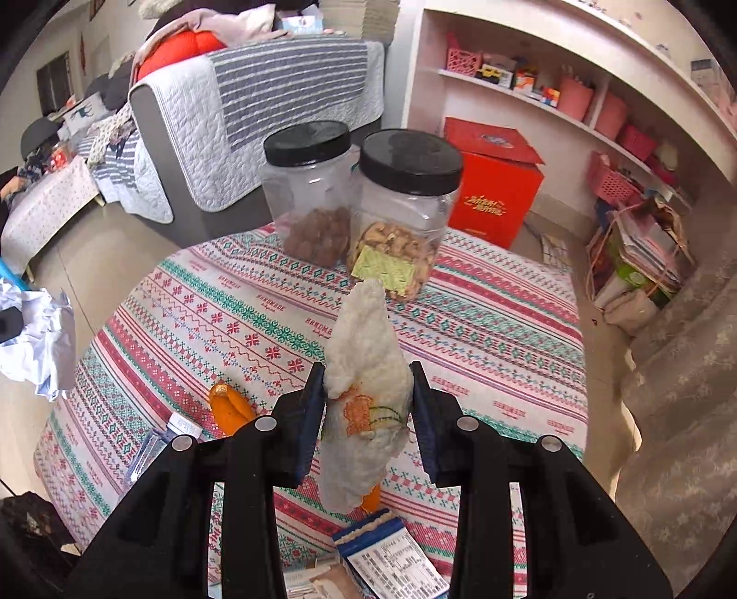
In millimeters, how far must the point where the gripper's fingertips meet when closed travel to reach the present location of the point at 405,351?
163

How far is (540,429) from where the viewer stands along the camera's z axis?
0.781ft

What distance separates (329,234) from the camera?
1.040 feet

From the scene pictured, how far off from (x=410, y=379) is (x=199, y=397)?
242 millimetres

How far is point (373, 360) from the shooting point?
0.105m

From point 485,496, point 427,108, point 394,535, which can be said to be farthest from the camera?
point 427,108

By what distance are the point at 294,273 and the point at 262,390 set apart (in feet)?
0.499

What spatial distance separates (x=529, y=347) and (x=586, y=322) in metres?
0.577

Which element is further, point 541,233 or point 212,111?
point 541,233

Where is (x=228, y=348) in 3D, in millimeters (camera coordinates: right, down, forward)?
(-151, 50, 275)

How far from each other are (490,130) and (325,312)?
31.93 inches

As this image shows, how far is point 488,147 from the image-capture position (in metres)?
0.624

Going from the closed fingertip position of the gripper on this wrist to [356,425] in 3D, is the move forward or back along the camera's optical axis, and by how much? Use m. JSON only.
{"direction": "back", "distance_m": 0.037}

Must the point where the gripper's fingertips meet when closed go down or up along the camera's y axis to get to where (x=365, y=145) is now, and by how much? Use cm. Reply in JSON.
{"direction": "up", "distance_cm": 16.9}

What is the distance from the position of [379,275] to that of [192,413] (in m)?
0.252

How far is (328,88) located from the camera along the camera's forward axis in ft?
1.859

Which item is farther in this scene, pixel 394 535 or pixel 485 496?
pixel 394 535

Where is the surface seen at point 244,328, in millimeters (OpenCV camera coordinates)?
(-137, 30, 291)

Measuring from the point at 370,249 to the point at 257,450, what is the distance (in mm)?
260

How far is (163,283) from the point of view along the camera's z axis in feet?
1.048

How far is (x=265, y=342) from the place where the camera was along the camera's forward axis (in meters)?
0.284

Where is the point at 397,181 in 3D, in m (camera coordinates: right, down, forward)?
(0.022, -0.093, 0.207)

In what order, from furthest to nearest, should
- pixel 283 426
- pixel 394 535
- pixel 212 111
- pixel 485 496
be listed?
pixel 212 111 > pixel 394 535 > pixel 283 426 > pixel 485 496

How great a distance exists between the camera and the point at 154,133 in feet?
1.095

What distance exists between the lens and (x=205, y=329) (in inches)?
11.20

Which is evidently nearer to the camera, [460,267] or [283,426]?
[283,426]

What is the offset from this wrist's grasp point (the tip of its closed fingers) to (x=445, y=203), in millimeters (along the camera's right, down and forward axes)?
(63, -119, 97)
